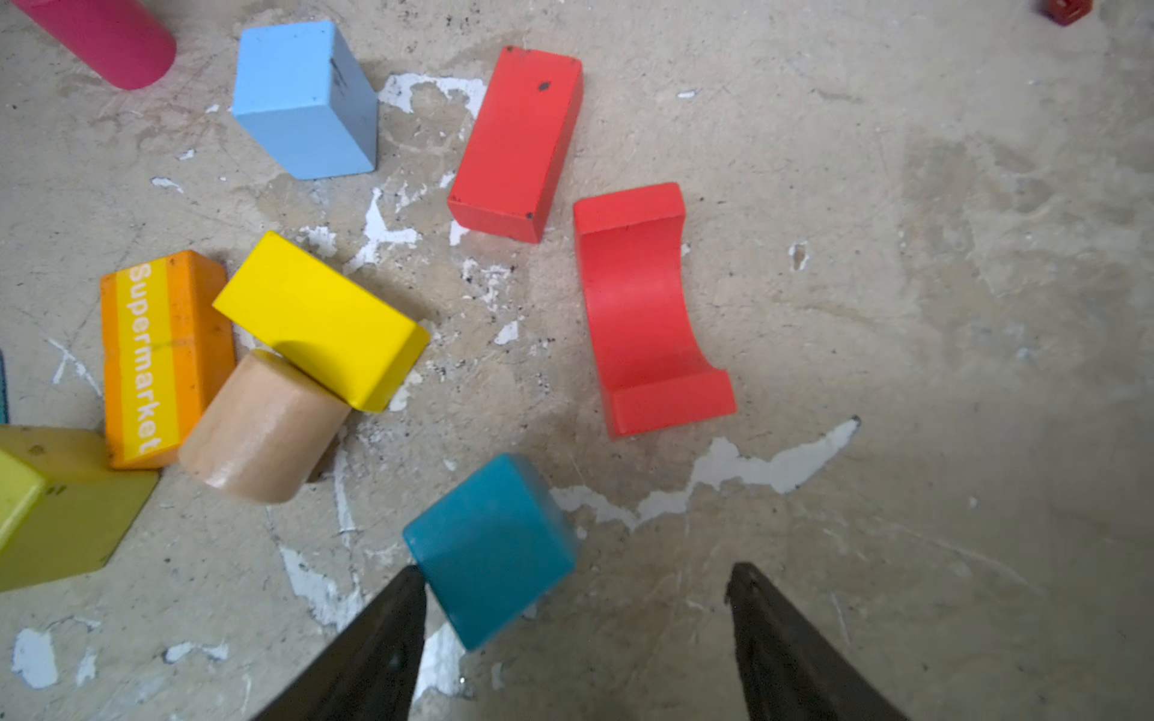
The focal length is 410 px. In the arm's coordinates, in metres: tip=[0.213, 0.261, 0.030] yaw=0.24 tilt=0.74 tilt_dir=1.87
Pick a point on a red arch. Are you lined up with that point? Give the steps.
Red arch: at (663, 351)
Spot straight below the gripper: (576, 568)
Offset right in the image ~ 0.026 m
Offset up in the image ~ 0.055 m
Image right, in the arm's axes = (cos(yaw), sin(yaw)) = (cos(0.24), sin(0.24)) = (0.971, 0.238)
Image up, in the arm's axes = (-sin(yaw), cos(yaw)) = (-0.238, 0.971)
Move = offset right * image right + offset up * image up = 0.026 * (0.971, 0.238) + 0.055 * (-0.238, 0.971) = (0.012, 0.060) m
New position = tip + move = (0.213, 0.261) + (0.012, 0.060) = (0.225, 0.321) m
Distance to move = sqrt(0.012**2 + 0.060**2) = 0.061 m
Lined up (within 0.02 m)? 0.061 >= 0.02, so no
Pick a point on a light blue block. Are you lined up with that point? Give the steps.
Light blue block: at (302, 98)
Spot straight below the gripper: (576, 568)
Offset right in the image ~ -0.080 m
Offset up in the image ~ 0.127 m
Image right, in the arm's axes = (cos(yaw), sin(yaw)) = (cos(0.24), sin(0.24)) = (0.971, 0.238)
Image up, in the arm's axes = (-sin(yaw), cos(yaw)) = (-0.238, 0.971)
Move = offset right * image right + offset up * image up = -0.080 * (0.971, 0.238) + 0.127 * (-0.238, 0.971) = (-0.108, 0.104) m
New position = tip + move = (0.213, 0.261) + (-0.108, 0.104) = (0.105, 0.365) m
Distance to move = sqrt((-0.108)**2 + 0.104**2) = 0.150 m
Lined up (within 0.02 m)? 0.150 >= 0.02, so no
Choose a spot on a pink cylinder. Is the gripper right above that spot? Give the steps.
Pink cylinder: at (110, 31)
Spot straight below the gripper: (576, 568)
Offset right in the image ~ -0.164 m
Offset up in the image ~ 0.168 m
Image right, in the arm's axes = (cos(yaw), sin(yaw)) = (cos(0.24), sin(0.24)) = (0.971, 0.238)
Image up, in the arm's axes = (-sin(yaw), cos(yaw)) = (-0.238, 0.971)
Move = offset right * image right + offset up * image up = -0.164 * (0.971, 0.238) + 0.168 * (-0.238, 0.971) = (-0.199, 0.124) m
New position = tip + move = (0.213, 0.261) + (-0.199, 0.124) = (0.014, 0.385) m
Distance to move = sqrt((-0.199)**2 + 0.124**2) = 0.234 m
Lined up (within 0.02 m)? 0.234 >= 0.02, so no
